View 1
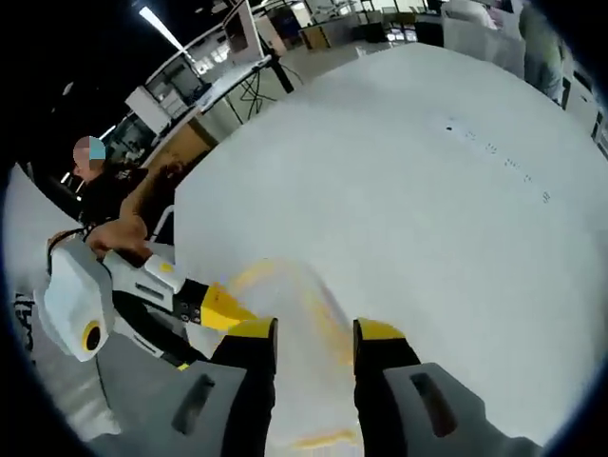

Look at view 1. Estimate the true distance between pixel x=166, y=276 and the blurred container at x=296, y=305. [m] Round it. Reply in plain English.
Approximately 0.16 m.
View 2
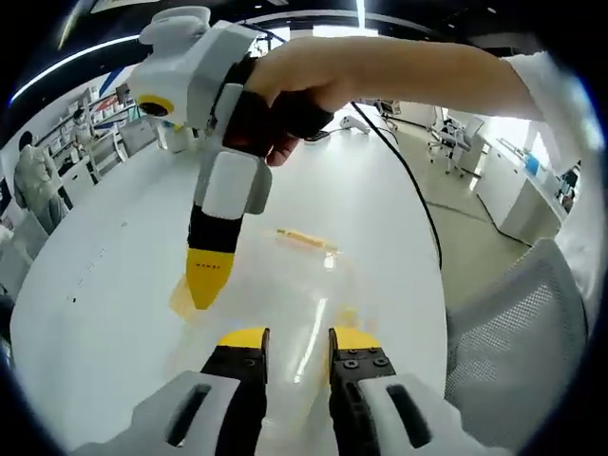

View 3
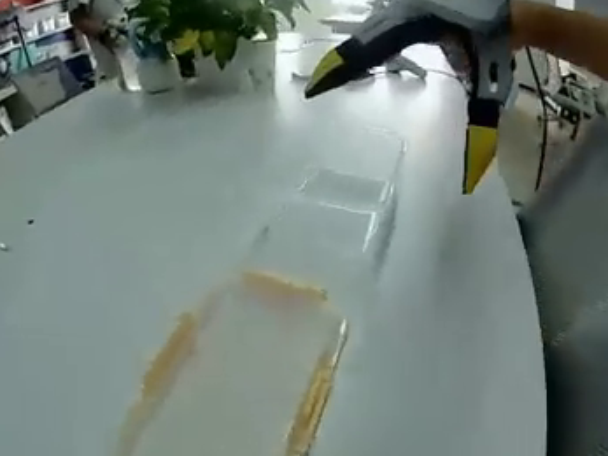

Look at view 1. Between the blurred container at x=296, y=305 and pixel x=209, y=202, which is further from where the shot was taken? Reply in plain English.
Pixel x=209, y=202, it's more distant.
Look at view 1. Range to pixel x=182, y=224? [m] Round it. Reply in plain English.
Approximately 0.43 m.
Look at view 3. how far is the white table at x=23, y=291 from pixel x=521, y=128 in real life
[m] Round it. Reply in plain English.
The distance is about 3.91 m.
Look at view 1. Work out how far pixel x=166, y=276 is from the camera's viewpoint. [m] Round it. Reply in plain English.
Depth: 0.11 m.
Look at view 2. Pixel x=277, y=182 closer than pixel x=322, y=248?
Nope.
